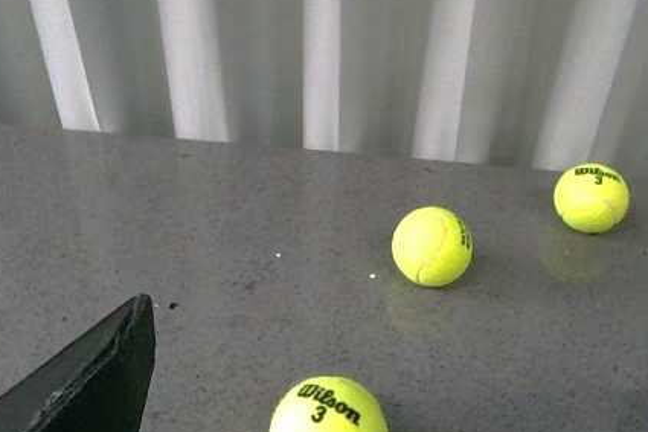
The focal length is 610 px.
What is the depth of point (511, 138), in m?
0.70
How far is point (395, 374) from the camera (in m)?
0.44
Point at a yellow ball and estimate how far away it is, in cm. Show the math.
Position in the image: (592, 199)
Endpoints: (554, 198), (628, 198)
Size in the image = 628 − 554 = 74 px
Actual size ≈ 6.7 cm
Distance from the camera = focal length × actual size ÷ size in the image = 610 × 6.7 ÷ 74 = 55.2 cm
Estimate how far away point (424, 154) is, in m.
0.72
